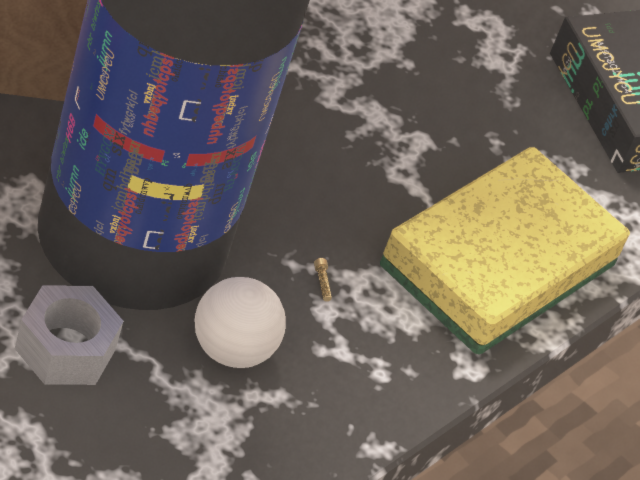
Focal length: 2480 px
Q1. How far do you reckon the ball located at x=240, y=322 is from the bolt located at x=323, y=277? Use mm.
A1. 81 millimeters

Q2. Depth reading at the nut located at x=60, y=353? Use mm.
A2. 1049 millimeters

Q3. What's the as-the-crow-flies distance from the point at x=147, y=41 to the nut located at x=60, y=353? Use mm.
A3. 147 millimeters

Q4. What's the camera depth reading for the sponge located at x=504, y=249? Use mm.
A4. 1145 millimeters

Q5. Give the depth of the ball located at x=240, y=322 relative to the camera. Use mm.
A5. 1064 millimeters

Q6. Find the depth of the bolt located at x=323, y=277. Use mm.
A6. 1134 millimeters

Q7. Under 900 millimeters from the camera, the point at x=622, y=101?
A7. nope

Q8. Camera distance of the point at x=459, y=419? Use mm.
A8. 1105 millimeters

